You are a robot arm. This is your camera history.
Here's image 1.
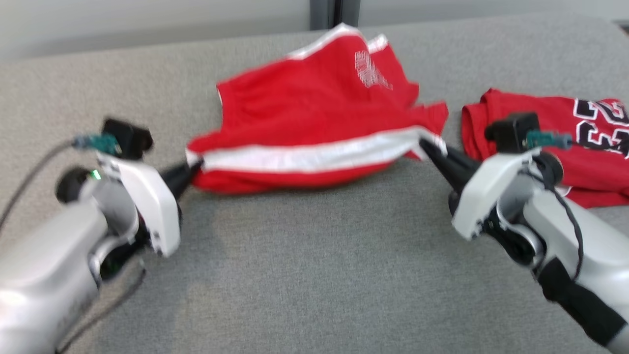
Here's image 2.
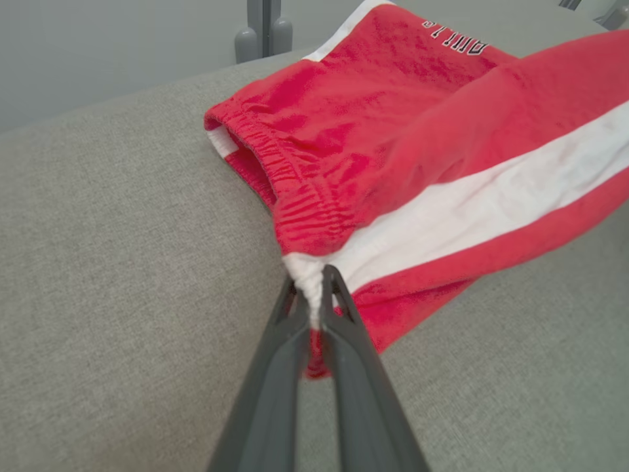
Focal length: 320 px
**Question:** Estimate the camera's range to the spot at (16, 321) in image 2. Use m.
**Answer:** Looks like 0.154 metres.

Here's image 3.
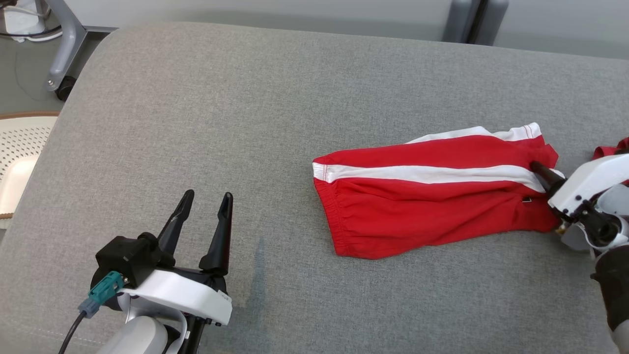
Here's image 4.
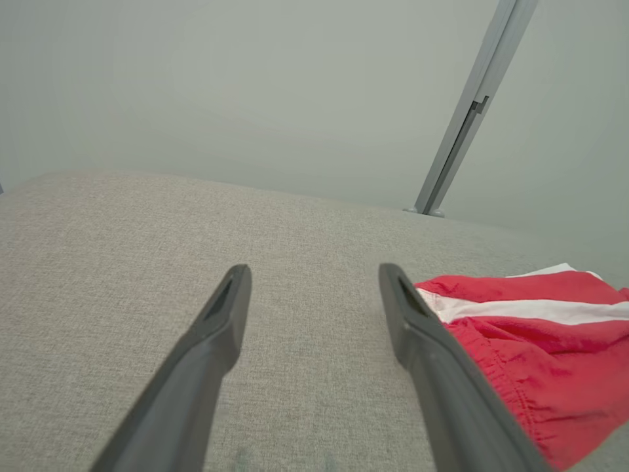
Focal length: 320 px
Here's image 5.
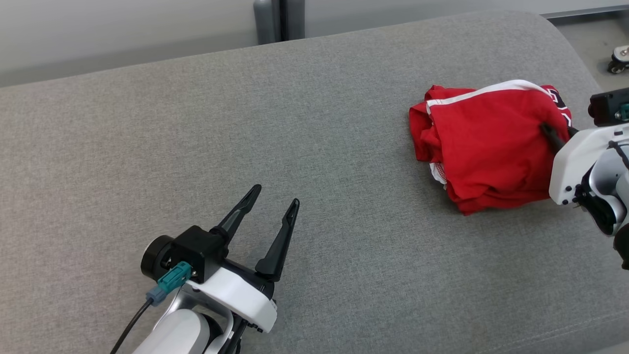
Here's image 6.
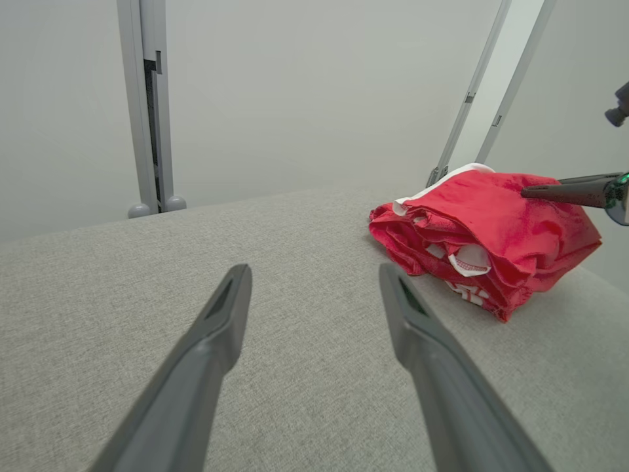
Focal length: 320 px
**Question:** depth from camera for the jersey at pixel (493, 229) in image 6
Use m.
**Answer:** Close to 0.285 metres.

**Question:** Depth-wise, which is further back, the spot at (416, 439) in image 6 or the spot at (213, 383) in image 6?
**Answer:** The spot at (416, 439) in image 6 sits farther back.

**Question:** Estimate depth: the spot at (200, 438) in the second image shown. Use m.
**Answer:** It's about 0.136 metres away.

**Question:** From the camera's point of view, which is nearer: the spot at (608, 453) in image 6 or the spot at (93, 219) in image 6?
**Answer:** The spot at (608, 453) in image 6 is nearer.

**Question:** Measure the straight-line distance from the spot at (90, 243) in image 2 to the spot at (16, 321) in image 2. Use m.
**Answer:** ~0.050 metres

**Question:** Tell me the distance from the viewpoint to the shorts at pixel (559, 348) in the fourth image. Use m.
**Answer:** Roughly 0.220 metres.

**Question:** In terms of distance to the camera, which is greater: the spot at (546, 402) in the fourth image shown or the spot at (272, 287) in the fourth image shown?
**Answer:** The spot at (272, 287) in the fourth image shown lies farther out.

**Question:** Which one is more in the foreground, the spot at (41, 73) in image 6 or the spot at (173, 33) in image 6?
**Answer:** The spot at (41, 73) in image 6, by the look of it.

